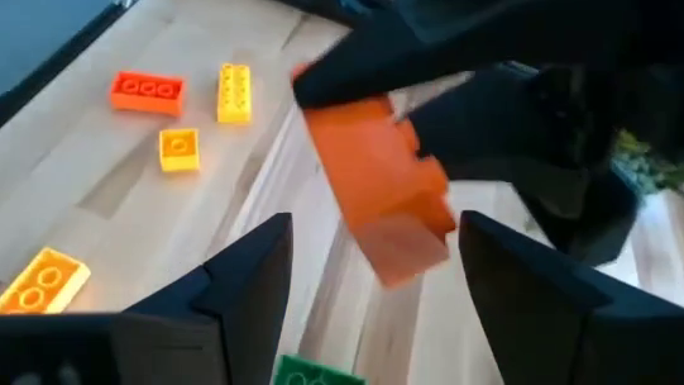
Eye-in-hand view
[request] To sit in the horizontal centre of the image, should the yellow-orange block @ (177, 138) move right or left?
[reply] Right.
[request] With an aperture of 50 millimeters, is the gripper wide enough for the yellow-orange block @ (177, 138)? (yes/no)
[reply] Yes.
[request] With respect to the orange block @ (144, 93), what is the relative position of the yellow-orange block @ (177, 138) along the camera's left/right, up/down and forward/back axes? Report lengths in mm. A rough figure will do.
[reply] Right 39 millimeters, then down 44 millimeters, then back 18 millimeters.
